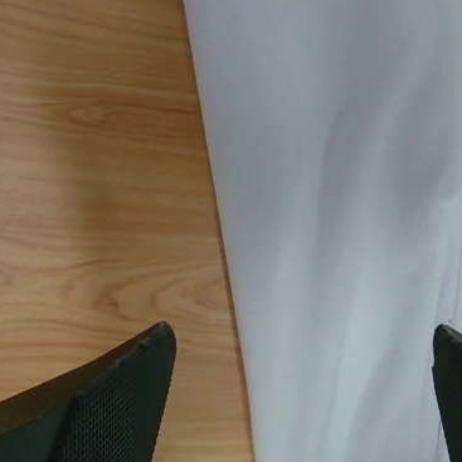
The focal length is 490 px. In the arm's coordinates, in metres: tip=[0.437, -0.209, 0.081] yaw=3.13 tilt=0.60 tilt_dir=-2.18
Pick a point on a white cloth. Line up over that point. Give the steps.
White cloth: at (424, 127)
Going straight down, the gripper lands at: (247, 265)
Gap right in the picture ≈ 0.078 m
Gap up in the picture ≈ 0.054 m
Picture right, in the arm's axes = (cos(yaw), sin(yaw)) = (cos(3.13), sin(3.13)) = (-1.000, 0.012)
Picture up, in the arm's axes = (-sin(yaw), cos(yaw)) = (-0.012, -1.000)
Move = gap right * picture right + gap up * picture up = 0.078 * (-1.000, 0.012) + 0.054 * (-0.012, -1.000) = (-0.079, -0.053) m
Target = tip + move = (0.437, -0.209) + (-0.079, -0.053) = (0.358, -0.262) m
Length of the move = sqrt((-0.079)^2 + (-0.053)^2) = 0.095 m
Already lined up (within 0.02 m)? 0.095 >= 0.02, so no
